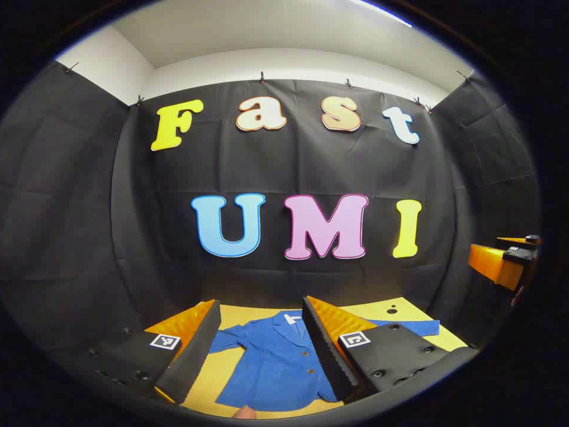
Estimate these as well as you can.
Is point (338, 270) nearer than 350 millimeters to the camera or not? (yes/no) no
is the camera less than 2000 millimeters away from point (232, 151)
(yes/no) yes
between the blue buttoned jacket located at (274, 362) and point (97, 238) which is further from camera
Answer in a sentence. Of the blue buttoned jacket located at (274, 362) and point (97, 238), the camera is farther from point (97, 238).
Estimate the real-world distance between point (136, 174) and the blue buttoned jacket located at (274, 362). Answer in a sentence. The real-world distance between point (136, 174) and the blue buttoned jacket located at (274, 362) is approximately 1169 millimeters.
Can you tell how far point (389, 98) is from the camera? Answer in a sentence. Point (389, 98) lies at roughly 775 millimeters from the camera.
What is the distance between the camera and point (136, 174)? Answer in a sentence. The z-distance from the camera to point (136, 174) is 781 millimeters.
